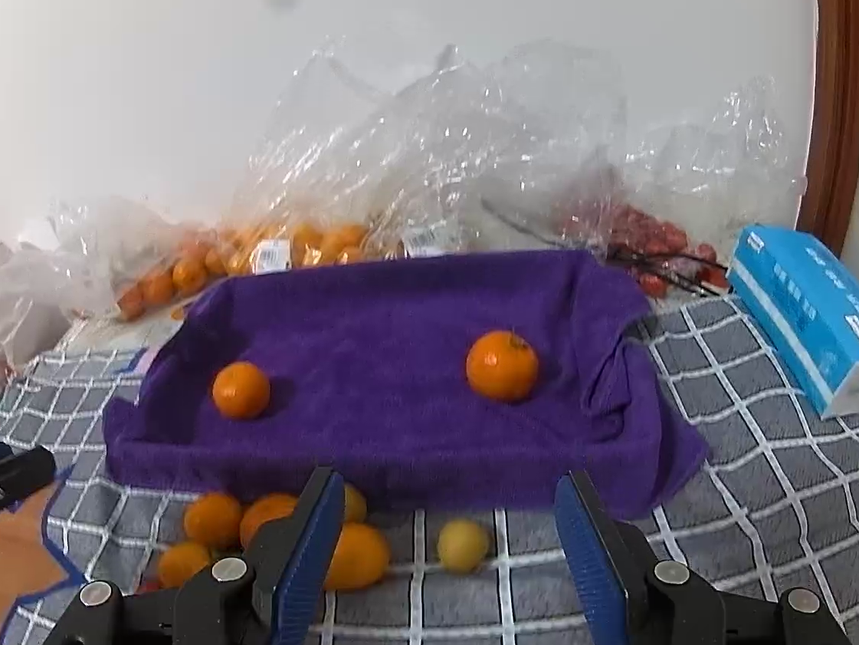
Is the arm less likely to bump nearby things while moving the small yellow fruit near (463,546) than while moving the purple towel near (378,327)?
Answer: yes
Suppose you trimmed away the right half of the picture. Would most of the blue tissue pack near (814,316) remain?
Answer: no
Which way in the image should the blue tissue pack near (814,316) be dragged so it ends up nearer the small yellow fruit near (463,546), right or left?
Answer: left
